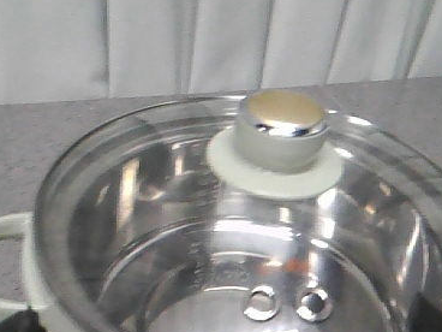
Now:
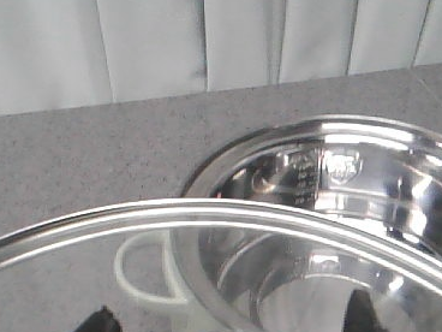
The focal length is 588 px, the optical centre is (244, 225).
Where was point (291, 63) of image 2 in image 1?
[201, 72]
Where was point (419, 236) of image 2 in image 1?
[329, 241]
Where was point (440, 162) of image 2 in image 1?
[349, 155]
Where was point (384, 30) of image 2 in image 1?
[296, 45]
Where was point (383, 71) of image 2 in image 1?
[296, 87]
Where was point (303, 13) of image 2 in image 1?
[212, 20]
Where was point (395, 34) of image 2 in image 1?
[307, 49]
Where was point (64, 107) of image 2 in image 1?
out of view
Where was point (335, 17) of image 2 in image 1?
[246, 27]
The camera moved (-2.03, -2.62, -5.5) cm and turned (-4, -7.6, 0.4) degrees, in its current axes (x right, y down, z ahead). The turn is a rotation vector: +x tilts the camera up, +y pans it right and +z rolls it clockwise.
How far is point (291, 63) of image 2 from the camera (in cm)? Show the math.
Match in image 1: (201, 72)
Lens distortion: small
Without the rotation = (201, 72) rotated by (4, 7.6, -0.4) degrees = (278, 27)
Disparity in y = 27 - 63 = -36 px
Pixels from centre = 27 - 225 = -198 px
Depth = (focal length * move down - pixels from centre * move ahead) / disparity = (588 * (-2.62) - (-198) * (-5.5)) / (-36) = (-1540.56 - 1089) / (-36) = -2629.56 / (-36) = 73.0 cm
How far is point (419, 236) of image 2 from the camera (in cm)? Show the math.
Match in image 1: (329, 241)
Lens distortion: small
Without the rotation = (329, 241) rotated by (4, 7.6, -0.4) degrees = (411, 199)
Disparity in y = 199 - 236 = -37 px
Pixels from centre = 199 - 225 = -26 px
Depth = (focal length * move down - pixels from centre * move ahead) / disparity = (588 * (-2.62) - (-26) * (-5.5)) / (-37) = (-1540.56 - 143) / (-37) = -1683.56 / (-37) = 45.5 cm
